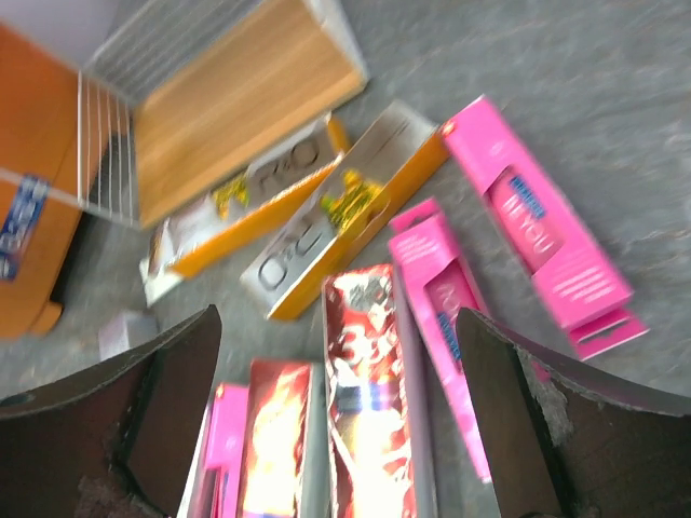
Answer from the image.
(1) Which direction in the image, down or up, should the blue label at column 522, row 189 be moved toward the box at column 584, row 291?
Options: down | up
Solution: down
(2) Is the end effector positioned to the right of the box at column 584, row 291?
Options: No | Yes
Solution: No
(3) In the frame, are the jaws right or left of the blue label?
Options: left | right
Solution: left
